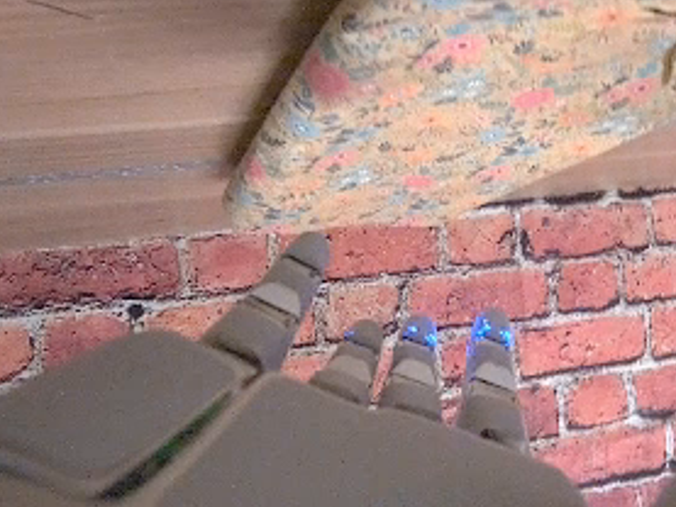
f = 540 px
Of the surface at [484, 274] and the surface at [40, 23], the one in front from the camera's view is the surface at [40, 23].
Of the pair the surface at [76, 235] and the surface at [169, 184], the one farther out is the surface at [76, 235].
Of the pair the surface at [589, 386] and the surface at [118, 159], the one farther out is the surface at [589, 386].
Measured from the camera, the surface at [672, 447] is 622 millimetres away.
